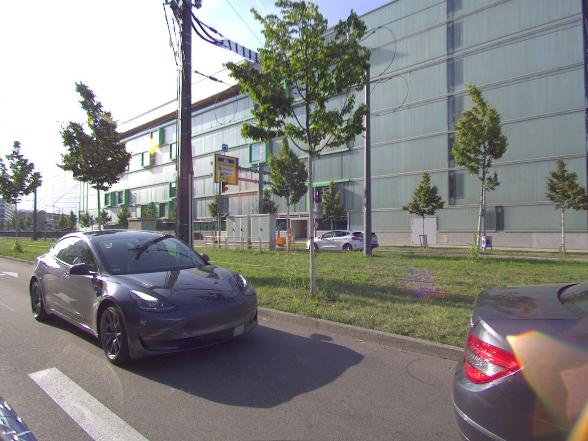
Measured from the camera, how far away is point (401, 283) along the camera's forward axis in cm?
938

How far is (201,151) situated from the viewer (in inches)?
2492

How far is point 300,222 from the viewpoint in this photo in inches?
2004

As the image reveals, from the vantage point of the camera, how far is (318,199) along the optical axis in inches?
1158

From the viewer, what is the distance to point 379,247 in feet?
73.1

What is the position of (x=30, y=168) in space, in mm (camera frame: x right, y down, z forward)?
(-15995, -3057, 21831)

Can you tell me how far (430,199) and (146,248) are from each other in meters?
29.1

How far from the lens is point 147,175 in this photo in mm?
75967

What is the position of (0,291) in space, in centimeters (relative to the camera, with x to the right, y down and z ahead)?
(-702, 166, 860)

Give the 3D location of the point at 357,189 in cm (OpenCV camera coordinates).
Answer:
(743, -354, 4299)

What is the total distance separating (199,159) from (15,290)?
57135mm

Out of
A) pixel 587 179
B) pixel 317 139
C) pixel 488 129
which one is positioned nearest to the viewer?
pixel 317 139

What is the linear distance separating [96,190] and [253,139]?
924 cm

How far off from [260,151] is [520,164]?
3259cm

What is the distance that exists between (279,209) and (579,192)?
3337 centimetres

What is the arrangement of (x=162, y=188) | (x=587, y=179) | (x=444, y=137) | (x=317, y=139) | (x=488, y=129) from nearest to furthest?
(x=317, y=139)
(x=488, y=129)
(x=587, y=179)
(x=444, y=137)
(x=162, y=188)

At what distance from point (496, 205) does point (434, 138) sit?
8.75 metres

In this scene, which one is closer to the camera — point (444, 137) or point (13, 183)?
point (13, 183)

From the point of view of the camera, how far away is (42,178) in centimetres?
2203

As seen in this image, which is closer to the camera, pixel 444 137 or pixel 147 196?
pixel 444 137

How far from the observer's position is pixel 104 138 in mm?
13570

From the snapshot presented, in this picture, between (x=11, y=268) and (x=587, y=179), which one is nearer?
(x=11, y=268)

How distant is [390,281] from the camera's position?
32.2 ft
